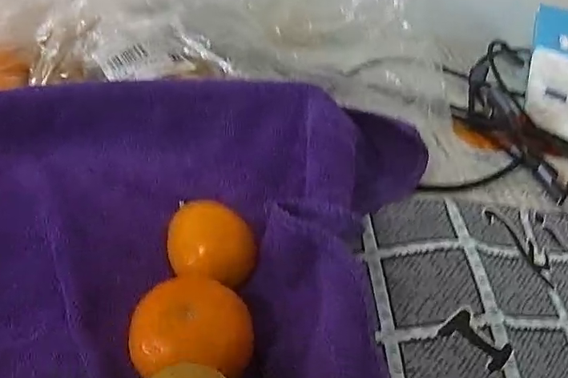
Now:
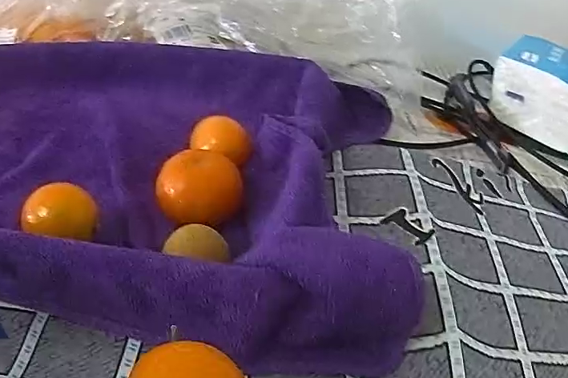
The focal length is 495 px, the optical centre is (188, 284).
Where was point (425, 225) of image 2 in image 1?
[498, 336]
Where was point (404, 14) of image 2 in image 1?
out of view
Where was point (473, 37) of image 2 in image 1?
[483, 10]
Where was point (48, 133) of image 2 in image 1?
out of view
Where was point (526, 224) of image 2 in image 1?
out of view
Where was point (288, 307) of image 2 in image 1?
out of view
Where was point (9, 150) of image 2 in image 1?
out of view
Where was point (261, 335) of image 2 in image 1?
out of view
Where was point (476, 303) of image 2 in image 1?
out of view
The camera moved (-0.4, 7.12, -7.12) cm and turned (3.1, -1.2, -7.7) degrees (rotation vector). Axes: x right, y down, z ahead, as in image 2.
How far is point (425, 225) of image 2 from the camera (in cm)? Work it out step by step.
Same point in image 1: (498, 336)
Lens distortion: too large to triangulate
Depth ≈ 22.2 cm
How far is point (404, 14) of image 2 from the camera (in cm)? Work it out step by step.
Same point in image 1: out of view, so can't triangulate
Depth ≈ 33.3 cm
